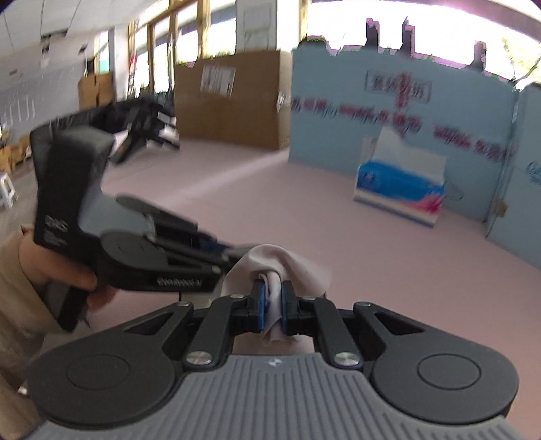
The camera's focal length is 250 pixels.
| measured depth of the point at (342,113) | 0.465 m. |
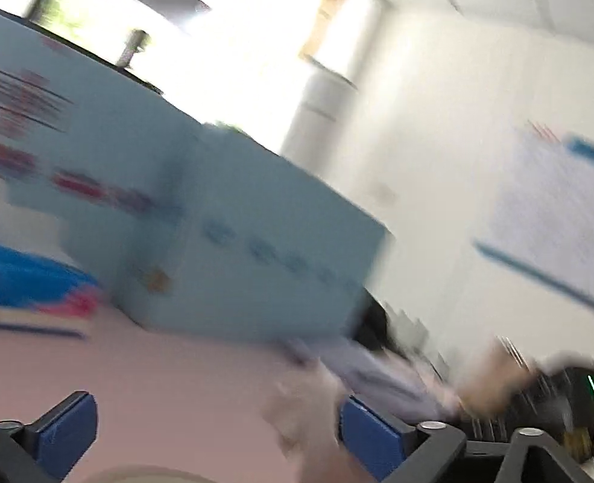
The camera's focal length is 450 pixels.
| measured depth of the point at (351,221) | 0.773 m. |
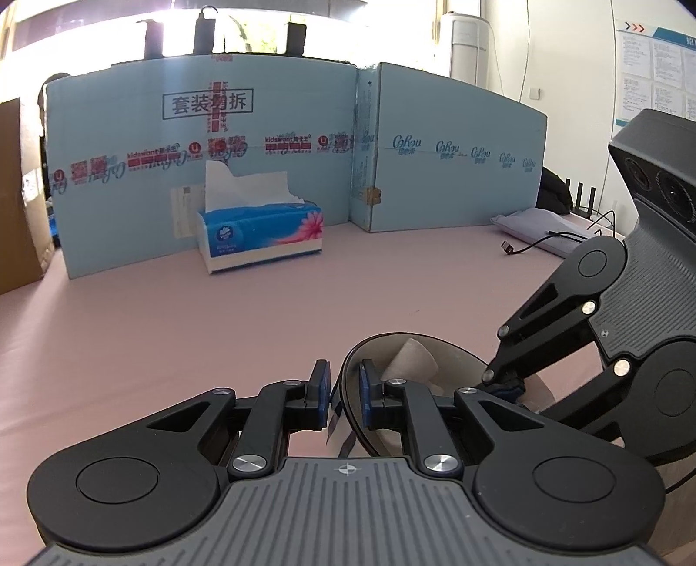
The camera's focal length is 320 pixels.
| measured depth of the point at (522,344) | 0.144 m. |
